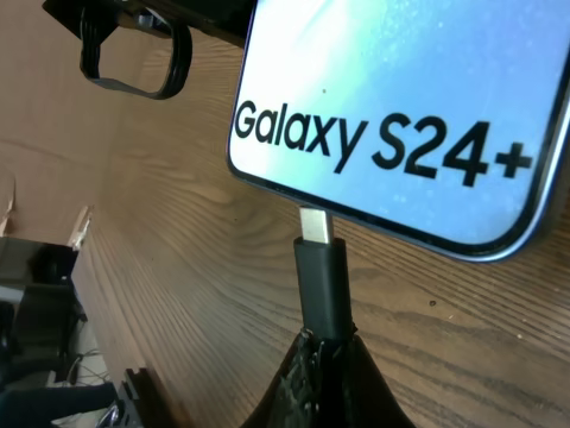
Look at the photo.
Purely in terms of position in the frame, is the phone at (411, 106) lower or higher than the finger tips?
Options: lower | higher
higher
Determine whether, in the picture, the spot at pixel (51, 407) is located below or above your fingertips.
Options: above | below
below
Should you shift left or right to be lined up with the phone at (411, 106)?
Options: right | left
right
